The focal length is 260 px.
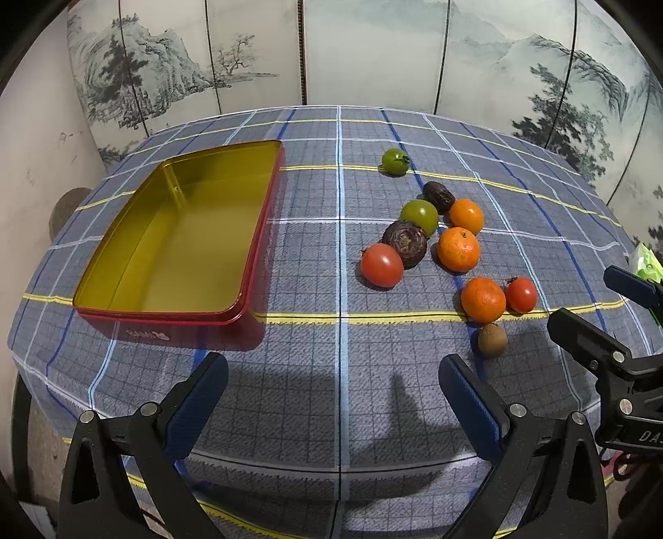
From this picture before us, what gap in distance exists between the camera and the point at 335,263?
21.7 centimetres

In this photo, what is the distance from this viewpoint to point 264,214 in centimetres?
18.9

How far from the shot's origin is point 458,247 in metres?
0.193

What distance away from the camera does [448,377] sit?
0.095 metres

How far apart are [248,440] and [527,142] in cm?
90.4

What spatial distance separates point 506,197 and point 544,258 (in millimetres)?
119

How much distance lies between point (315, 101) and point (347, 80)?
5.80 inches

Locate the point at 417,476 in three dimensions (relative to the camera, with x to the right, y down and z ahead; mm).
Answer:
(50, 115, 111)

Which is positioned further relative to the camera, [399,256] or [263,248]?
[399,256]

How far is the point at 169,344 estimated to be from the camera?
0.165 m

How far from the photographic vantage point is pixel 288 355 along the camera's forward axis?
0.168 m

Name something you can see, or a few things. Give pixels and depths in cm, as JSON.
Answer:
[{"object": "red tin", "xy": [174, 332], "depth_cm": 14.5}, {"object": "large green tomato", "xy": [419, 216], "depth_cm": 21.3}, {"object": "table", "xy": [290, 394], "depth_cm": 15.2}]

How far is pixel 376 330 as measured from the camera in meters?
0.180

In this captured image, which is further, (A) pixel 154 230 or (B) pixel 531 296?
(A) pixel 154 230

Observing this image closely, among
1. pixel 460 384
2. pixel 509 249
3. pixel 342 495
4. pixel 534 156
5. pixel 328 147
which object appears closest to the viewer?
pixel 460 384

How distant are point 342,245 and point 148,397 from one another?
210mm

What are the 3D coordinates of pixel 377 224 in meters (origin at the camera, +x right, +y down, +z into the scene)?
(0.045, -0.056, 0.247)

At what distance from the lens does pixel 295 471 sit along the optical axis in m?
0.116
